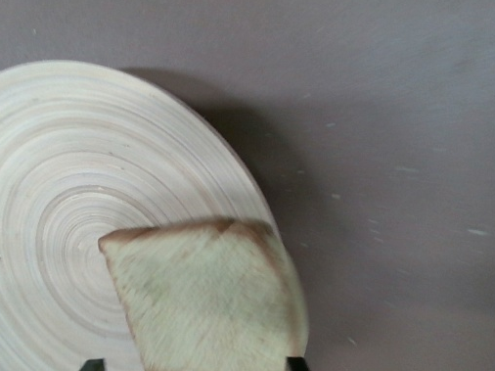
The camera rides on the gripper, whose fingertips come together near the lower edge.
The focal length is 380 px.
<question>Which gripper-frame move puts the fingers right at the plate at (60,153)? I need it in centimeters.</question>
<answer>Left by 10 centimetres, then up by 10 centimetres, then forward by 12 centimetres</answer>
